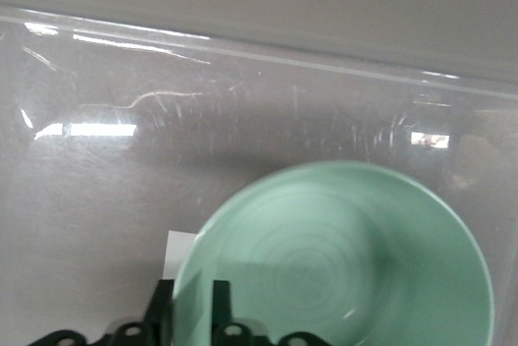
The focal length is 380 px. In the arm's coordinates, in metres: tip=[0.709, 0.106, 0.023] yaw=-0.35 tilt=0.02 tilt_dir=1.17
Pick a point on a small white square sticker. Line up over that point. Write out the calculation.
Small white square sticker: pixel (178, 247)
Going straight down, the gripper lands at: (192, 318)
Gap right in the image ~ -0.007 m
Gap up in the image ~ 0.025 m
Image right, in the arm's axes = (cos(yaw), sin(yaw)) = (cos(-0.35), sin(-0.35)) = (0.939, -0.343)
Image up, in the arm's axes = (-sin(yaw), cos(yaw)) = (0.343, 0.939)
Move = gap right * image right + gap up * image up = -0.007 * (0.939, -0.343) + 0.025 * (0.343, 0.939) = (0.002, 0.026) m
New position = tip + move = (0.709, 0.106) + (0.002, 0.026) = (0.711, 0.132) m
Length of the move = sqrt(0.002**2 + 0.026**2) = 0.026 m
Lined up to begin with (within 0.02 m)? 0.026 >= 0.02, so no
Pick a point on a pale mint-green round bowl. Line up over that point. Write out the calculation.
Pale mint-green round bowl: pixel (340, 278)
Going straight down, the gripper lands at: (192, 318)
Gap right in the image ~ 0.073 m
Gap up in the image ~ 0.008 m
Image right, in the arm's axes = (cos(yaw), sin(yaw)) = (cos(-0.35), sin(-0.35)) = (0.939, -0.343)
Image up, in the arm's axes = (-sin(yaw), cos(yaw)) = (0.343, 0.939)
Move = gap right * image right + gap up * image up = 0.073 * (0.939, -0.343) + 0.008 * (0.343, 0.939) = (0.071, -0.018) m
New position = tip + move = (0.709, 0.106) + (0.071, -0.018) = (0.780, 0.088) m
Length of the move = sqrt(0.071**2 + (-0.018)**2) = 0.073 m
Lined up to begin with (within 0.02 m)? 0.073 >= 0.02, so no
